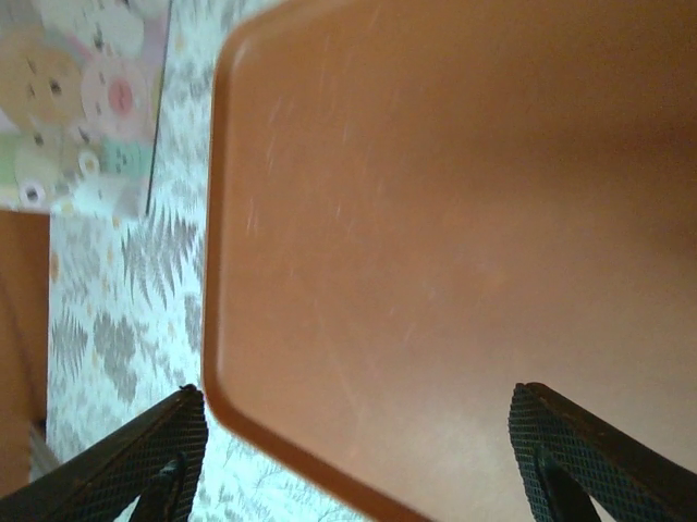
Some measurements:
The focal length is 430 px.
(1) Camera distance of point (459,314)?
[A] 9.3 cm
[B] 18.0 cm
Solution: B
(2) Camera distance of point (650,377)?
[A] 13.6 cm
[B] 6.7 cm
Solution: A
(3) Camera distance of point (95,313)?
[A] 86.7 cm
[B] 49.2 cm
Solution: B
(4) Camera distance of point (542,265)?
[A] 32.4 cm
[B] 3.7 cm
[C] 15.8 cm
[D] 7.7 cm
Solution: C
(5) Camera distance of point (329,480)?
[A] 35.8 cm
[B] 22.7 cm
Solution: B
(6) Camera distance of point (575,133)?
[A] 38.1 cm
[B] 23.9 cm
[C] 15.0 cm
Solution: C
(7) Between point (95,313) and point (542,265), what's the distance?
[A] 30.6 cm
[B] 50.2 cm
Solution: B
